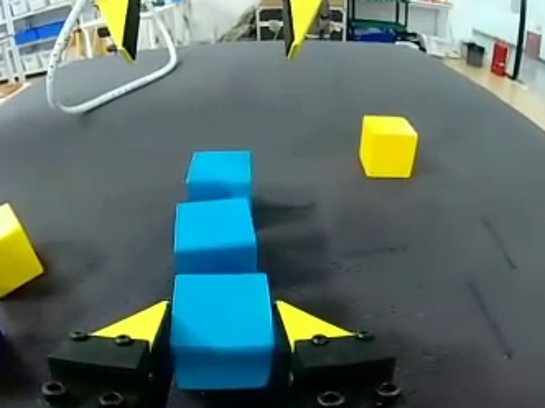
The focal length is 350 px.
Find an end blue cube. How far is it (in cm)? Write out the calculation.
Position in the image: (218, 175)
Edge pixels: (186, 176), (251, 176)
Size in pixels = 251 - 186 = 65 px
True size: about 3.0 cm
Depth = focal length * true size / size in pixels = 350 * 3.0 / 65 = 16.2 cm
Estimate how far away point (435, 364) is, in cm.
9.8
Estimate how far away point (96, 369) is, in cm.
6.4
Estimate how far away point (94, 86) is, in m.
0.421
